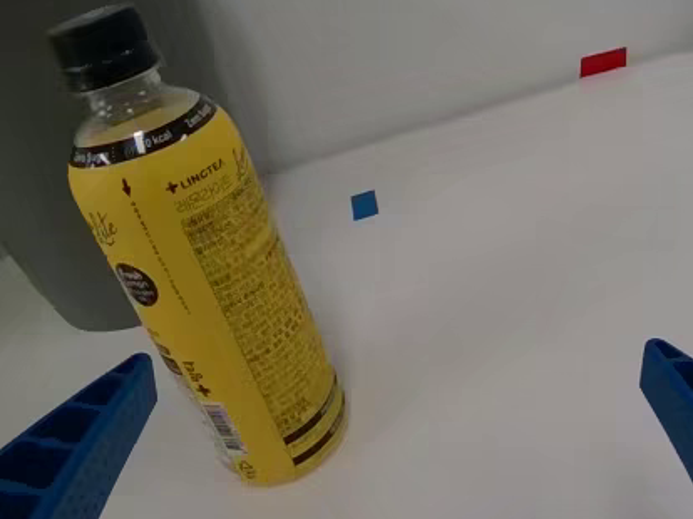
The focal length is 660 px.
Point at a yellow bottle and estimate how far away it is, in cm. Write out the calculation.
Position in the image: (176, 201)
Opposite edges: (119, 280), (267, 206)
Span in pixels = sqrt((267 - 119)^2 + (280 - 206)^2) = 165 px
True span: about 5.9 cm
Distance from the camera = focal length * true span / span in pixels = 660 * 5.9 / 165 = 23.6 cm
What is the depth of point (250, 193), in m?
0.24
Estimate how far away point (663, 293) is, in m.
0.33
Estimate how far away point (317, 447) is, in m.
0.28
